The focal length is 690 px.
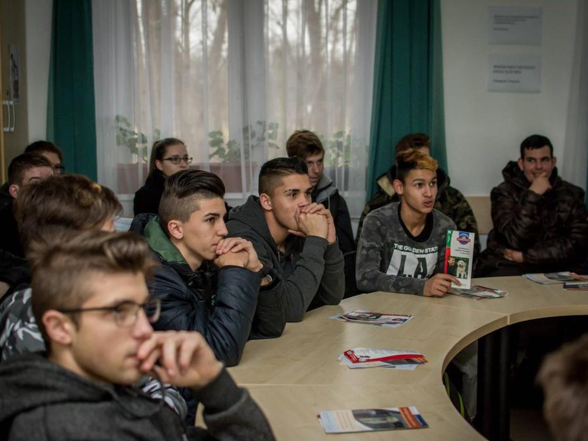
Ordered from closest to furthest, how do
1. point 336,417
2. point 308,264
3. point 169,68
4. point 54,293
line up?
point 54,293, point 336,417, point 308,264, point 169,68

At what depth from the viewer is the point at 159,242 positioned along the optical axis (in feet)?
7.71

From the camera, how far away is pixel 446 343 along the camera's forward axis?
93.6 inches

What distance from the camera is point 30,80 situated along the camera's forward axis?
5.15 metres

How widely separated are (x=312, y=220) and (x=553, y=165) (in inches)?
109

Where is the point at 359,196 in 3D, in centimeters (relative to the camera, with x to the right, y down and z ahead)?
(51, -19, 539)

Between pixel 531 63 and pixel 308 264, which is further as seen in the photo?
pixel 531 63

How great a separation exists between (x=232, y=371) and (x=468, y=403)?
1.40 metres

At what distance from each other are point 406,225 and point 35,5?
10.8 ft

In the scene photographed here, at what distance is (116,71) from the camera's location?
16.9 feet

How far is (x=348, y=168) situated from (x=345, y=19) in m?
1.12

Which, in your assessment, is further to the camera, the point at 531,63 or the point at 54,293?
the point at 531,63

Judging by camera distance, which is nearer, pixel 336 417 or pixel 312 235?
pixel 336 417

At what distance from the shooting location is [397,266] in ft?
11.6

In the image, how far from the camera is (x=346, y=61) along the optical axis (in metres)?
5.25

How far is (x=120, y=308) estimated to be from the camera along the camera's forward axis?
4.19ft

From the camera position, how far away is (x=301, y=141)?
15.8 ft

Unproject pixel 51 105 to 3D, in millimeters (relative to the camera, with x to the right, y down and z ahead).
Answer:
(-1791, -853, 5149)

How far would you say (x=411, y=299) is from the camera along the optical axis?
308cm

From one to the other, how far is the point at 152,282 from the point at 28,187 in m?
0.49

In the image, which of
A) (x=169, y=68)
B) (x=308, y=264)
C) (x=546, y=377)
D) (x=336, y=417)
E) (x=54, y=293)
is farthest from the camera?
(x=169, y=68)

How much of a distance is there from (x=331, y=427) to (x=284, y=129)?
381cm

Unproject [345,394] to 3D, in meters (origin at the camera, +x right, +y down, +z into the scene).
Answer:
(0.14, 0.47, 1.87)
